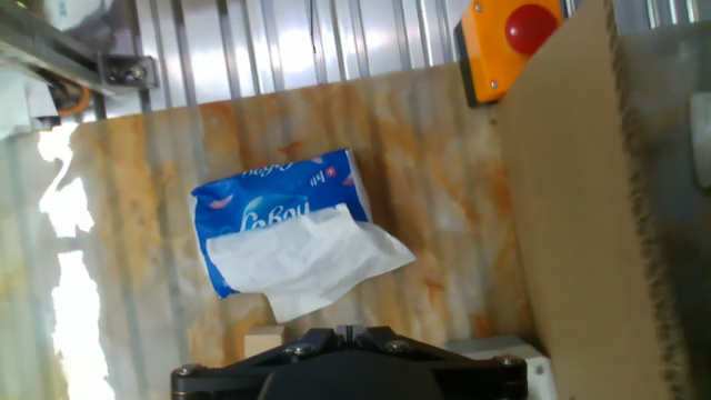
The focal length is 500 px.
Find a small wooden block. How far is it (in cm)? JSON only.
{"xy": [264, 337], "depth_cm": 42.2}
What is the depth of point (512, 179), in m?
0.43
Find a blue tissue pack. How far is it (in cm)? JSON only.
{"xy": [278, 192], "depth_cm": 40.9}
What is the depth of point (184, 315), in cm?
44.8
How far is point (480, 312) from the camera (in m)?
0.46
